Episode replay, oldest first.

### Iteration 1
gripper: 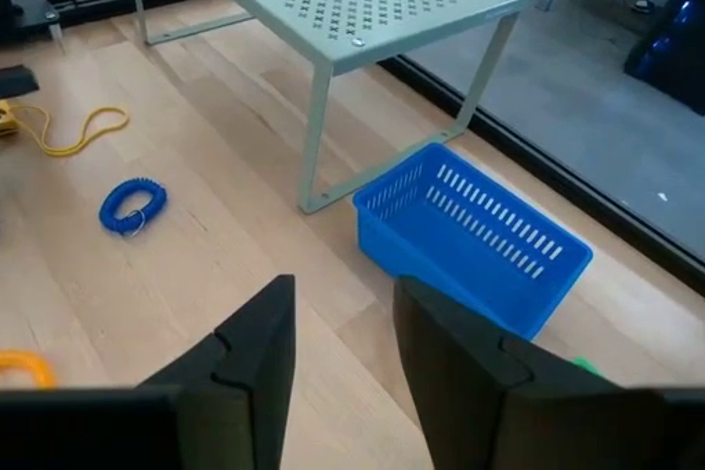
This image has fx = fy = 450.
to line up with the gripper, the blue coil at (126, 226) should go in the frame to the right.
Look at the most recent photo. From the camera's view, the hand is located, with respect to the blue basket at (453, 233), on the left.

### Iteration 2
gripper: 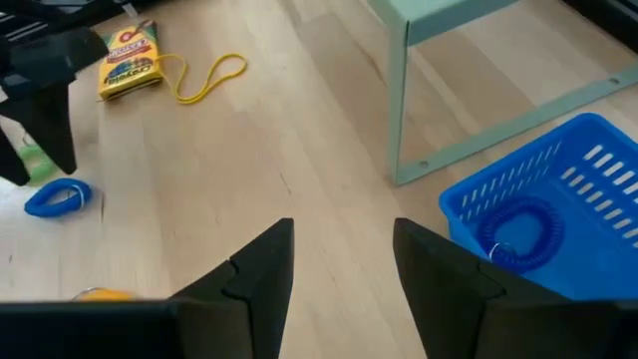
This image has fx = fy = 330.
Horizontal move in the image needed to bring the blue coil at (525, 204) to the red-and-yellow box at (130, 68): left.
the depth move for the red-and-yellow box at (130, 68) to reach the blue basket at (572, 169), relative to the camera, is closer
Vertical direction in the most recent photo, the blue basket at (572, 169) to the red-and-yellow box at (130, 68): up.
